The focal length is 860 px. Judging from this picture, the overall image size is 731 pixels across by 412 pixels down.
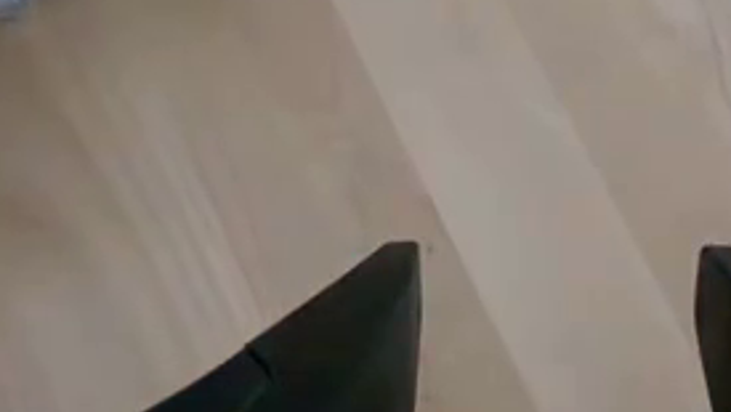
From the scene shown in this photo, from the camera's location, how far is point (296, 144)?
20.3 centimetres

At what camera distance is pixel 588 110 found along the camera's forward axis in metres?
0.225

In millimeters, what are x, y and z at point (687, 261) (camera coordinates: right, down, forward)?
(84, 15, 218)

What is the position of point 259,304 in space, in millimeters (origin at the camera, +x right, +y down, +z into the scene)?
(-22, 20, 190)

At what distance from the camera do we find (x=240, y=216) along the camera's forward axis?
19.5 centimetres

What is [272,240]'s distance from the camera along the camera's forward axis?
195mm

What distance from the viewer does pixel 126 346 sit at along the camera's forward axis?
7.15 inches

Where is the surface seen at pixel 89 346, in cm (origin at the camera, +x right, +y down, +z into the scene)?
(-5.3, 2.7, 18.0)

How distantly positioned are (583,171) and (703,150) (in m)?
0.040

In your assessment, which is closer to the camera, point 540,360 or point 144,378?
point 144,378

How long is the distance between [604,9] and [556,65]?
0.027 meters

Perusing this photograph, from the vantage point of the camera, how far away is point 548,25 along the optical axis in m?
0.231

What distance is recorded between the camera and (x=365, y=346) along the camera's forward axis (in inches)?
3.07

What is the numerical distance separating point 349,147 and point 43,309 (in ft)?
0.237

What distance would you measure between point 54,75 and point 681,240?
157mm

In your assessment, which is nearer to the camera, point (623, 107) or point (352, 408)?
point (352, 408)

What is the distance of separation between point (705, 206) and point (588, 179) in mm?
36

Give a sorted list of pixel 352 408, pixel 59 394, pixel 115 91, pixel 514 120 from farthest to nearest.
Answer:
pixel 514 120 > pixel 115 91 > pixel 59 394 > pixel 352 408

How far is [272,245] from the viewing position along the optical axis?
19.4 centimetres

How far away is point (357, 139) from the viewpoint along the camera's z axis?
0.678 feet

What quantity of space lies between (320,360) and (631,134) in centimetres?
17.2

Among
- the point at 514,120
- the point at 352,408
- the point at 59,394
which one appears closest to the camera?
the point at 352,408

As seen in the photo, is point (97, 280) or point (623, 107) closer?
point (97, 280)
